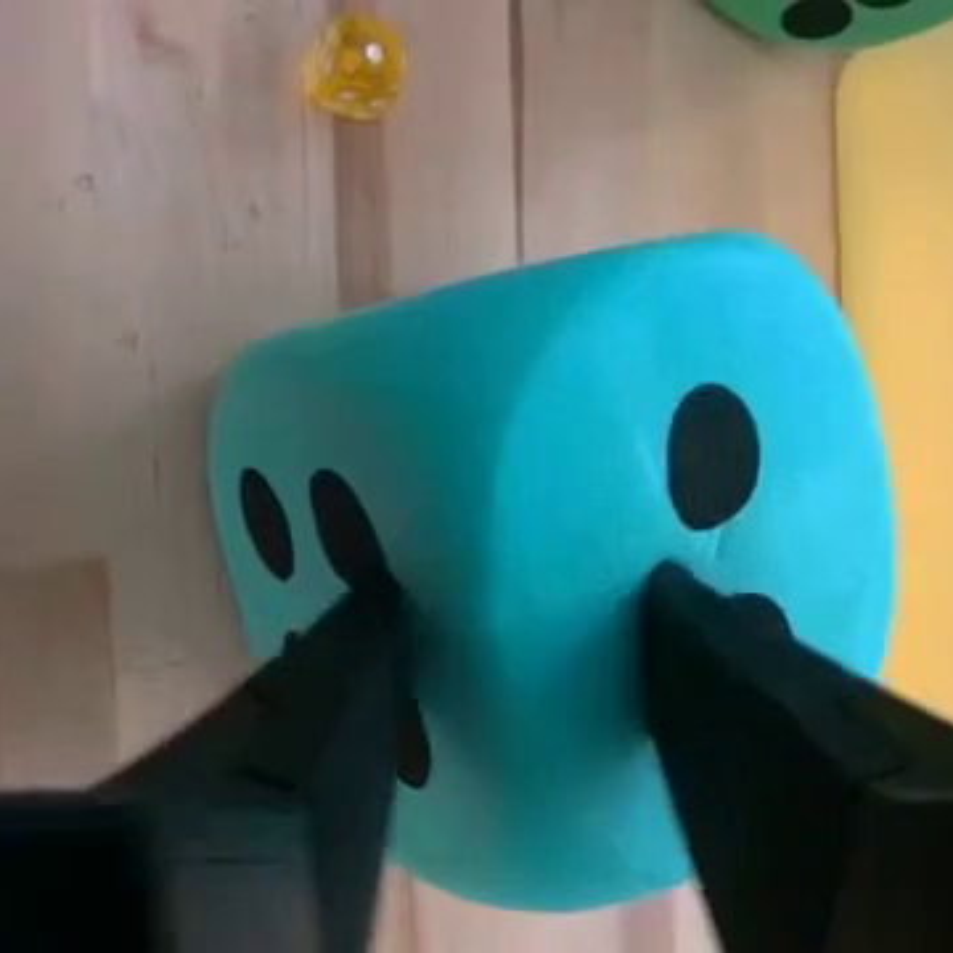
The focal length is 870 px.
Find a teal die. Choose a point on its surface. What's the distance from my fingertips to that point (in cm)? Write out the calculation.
Where the fingertips would meet: pixel (541, 623), depth ≈ 10.9 cm
Teal die: pixel (538, 530), depth ≈ 8.8 cm
Ahead = object depth - fingertip depth = 8.8 - 10.9 = -2.1 cm
Right of the fingertips ≈ -0.2 cm
Down from the fingertips ≈ -1.3 cm
Straight-line distance = √(ahead² + right² + down²) = √((-2.1)² + (-0.2)² + (-1.3)²) = 2.5 cm
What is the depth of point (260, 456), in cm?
11.6
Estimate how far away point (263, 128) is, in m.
0.128
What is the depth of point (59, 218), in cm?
11.4
